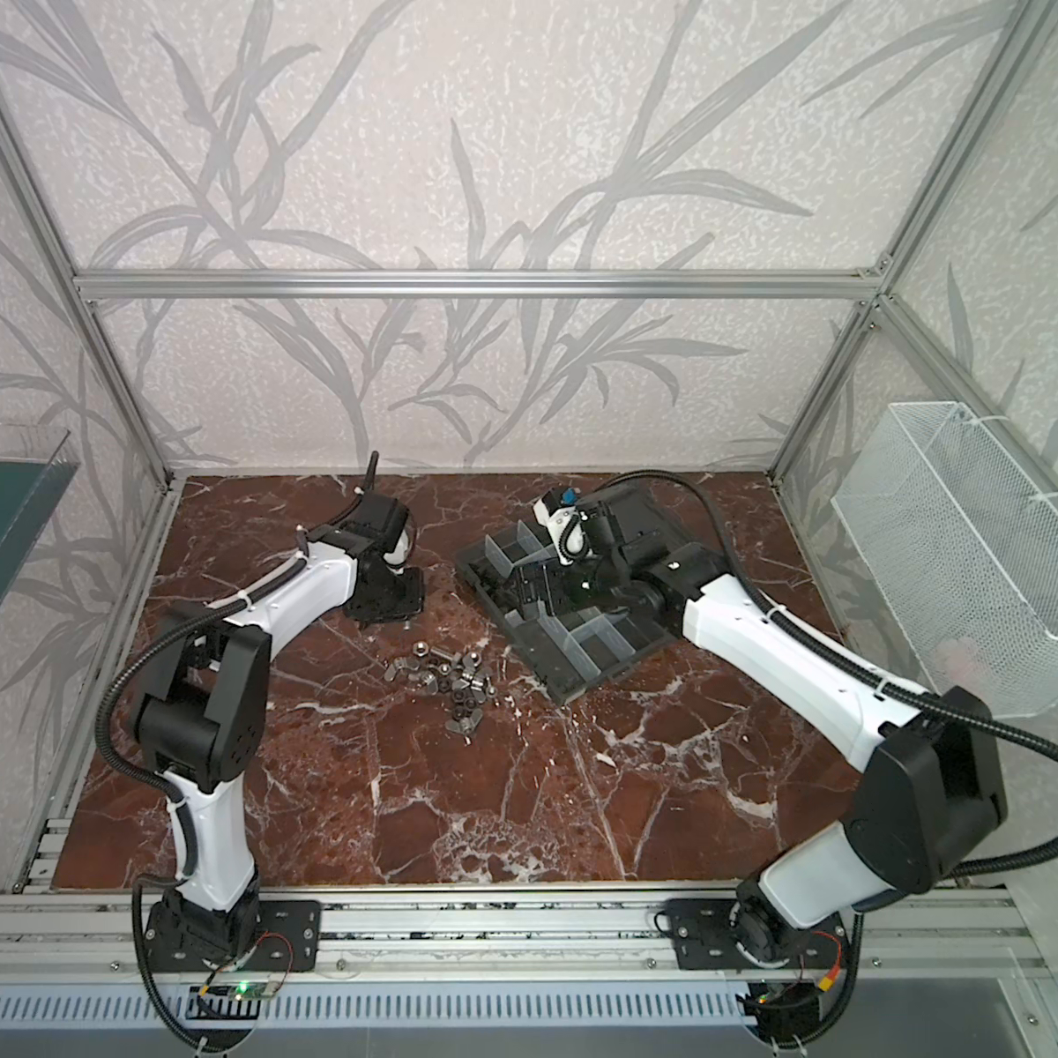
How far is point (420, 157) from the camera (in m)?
0.856
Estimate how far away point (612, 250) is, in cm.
95.6
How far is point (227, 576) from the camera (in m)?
1.093
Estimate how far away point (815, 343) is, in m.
1.075
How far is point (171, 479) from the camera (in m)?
1.260
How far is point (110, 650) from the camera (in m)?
1.041
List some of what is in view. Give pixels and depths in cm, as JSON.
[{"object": "aluminium front rail", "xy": [37, 935], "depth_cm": 76.5}, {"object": "aluminium frame crossbar", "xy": [804, 285], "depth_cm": 96.5}, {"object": "white wire mesh basket", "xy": [971, 606], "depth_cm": 80.9}, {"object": "pile of screws and nuts", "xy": [458, 676], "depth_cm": 96.1}]
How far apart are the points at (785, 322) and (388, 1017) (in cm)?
111.7
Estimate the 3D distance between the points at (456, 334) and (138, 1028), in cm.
99.7
